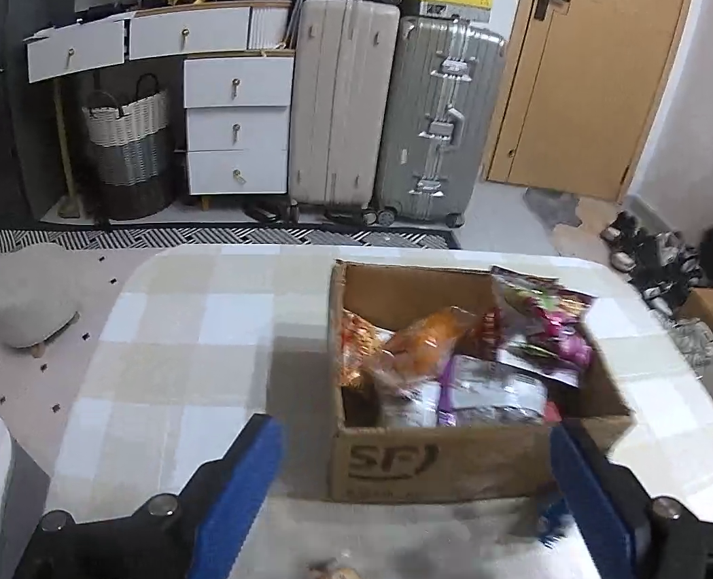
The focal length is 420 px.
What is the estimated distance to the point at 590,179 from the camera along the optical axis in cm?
244.6

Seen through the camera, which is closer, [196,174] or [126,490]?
[126,490]

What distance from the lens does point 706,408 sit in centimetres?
44.0

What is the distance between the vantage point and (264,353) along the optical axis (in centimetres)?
47.6

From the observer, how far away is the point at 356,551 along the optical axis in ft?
1.00

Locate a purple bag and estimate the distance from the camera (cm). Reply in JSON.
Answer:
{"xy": [541, 322], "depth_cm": 33.3}

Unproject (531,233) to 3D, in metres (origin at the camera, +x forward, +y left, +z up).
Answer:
(1.899, -0.836, 0.280)

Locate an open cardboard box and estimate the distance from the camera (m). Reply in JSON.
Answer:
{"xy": [470, 471], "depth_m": 0.300}

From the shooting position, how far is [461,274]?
0.41 meters

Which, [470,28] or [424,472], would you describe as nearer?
[424,472]

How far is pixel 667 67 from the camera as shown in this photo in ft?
6.35

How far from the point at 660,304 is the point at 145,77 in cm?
251.3

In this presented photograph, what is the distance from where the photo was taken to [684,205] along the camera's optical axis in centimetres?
202.9

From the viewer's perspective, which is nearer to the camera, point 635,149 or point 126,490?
point 126,490

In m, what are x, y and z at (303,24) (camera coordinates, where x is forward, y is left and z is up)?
(1.314, 0.227, 0.964)

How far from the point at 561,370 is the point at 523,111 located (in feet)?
7.45

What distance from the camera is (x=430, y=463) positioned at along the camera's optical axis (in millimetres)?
286

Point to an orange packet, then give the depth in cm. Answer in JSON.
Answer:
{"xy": [425, 346], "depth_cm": 35.6}

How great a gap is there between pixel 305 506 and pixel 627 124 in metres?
2.90

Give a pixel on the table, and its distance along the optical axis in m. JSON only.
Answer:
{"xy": [177, 359], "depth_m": 0.454}

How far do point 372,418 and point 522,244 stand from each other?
1650 mm
